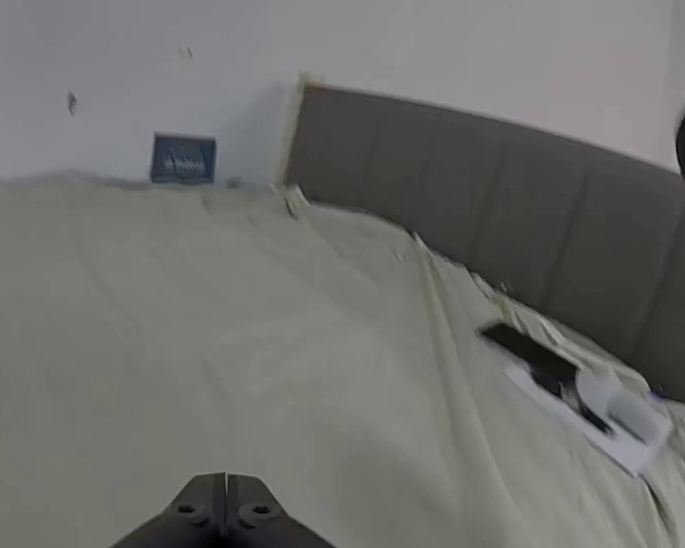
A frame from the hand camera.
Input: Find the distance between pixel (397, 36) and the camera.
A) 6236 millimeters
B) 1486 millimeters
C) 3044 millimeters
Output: B) 1486 millimeters
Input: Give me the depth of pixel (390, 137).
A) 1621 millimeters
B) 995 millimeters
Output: B) 995 millimeters
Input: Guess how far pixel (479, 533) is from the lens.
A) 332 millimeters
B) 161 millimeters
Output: A) 332 millimeters
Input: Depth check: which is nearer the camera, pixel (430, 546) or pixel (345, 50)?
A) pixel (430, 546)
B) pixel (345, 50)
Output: A) pixel (430, 546)
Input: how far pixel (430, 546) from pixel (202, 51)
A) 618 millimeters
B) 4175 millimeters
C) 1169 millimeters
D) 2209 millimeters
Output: C) 1169 millimeters
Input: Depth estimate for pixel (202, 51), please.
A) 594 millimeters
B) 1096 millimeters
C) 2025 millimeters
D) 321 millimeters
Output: B) 1096 millimeters
